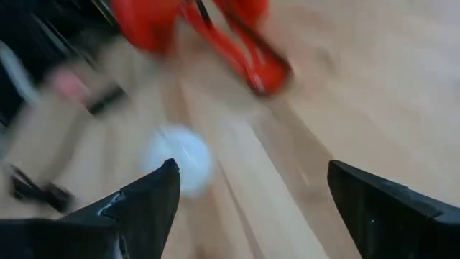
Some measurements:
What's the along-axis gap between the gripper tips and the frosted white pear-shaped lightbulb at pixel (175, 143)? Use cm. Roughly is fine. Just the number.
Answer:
12
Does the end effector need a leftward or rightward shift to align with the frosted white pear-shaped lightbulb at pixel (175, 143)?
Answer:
left
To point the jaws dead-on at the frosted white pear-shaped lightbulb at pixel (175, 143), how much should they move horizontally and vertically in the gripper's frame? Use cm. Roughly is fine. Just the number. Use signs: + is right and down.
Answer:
[-7, 4]
